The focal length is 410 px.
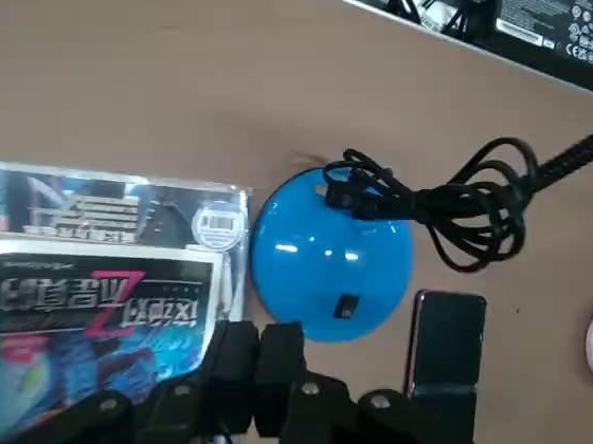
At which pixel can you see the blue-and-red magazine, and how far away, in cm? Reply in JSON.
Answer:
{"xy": [81, 274], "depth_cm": 23.5}

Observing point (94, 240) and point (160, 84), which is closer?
point (94, 240)

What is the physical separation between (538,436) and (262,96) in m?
0.422

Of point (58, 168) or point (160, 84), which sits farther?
point (160, 84)

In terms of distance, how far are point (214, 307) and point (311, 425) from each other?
8.28 inches

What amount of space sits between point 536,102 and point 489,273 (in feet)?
0.591

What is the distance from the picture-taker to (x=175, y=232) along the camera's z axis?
280mm

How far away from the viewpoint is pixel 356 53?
0.339 meters

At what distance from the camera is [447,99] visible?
0.373m

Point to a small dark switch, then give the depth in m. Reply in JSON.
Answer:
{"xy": [345, 307], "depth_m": 0.298}

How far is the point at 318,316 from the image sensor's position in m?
0.317

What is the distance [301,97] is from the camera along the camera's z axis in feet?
1.054

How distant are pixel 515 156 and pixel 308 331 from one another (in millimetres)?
267

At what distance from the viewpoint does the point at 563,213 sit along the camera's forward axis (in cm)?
42.7

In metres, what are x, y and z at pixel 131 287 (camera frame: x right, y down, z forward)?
(-0.104, 0.041, 0.256)

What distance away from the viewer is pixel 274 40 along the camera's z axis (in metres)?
0.313

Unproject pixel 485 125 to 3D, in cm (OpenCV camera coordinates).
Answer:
(17.8, -9.2, 38.8)

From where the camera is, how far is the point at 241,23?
0.303m

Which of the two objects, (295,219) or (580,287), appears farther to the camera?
(580,287)
